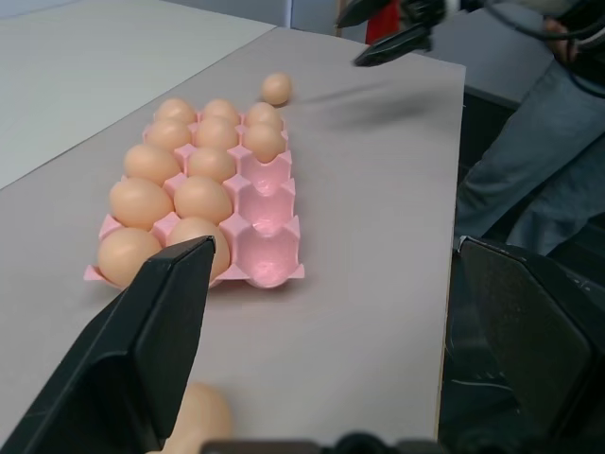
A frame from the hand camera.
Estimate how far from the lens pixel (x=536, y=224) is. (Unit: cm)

Pixel (x=536, y=224) sits about 101.3 centimeters away.

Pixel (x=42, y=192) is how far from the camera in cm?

30.8 centimeters from the camera.

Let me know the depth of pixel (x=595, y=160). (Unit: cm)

Estimated at 87.6 centimeters.

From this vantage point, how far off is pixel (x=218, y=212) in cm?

The camera is 26.0 centimeters from pixel (x=218, y=212).

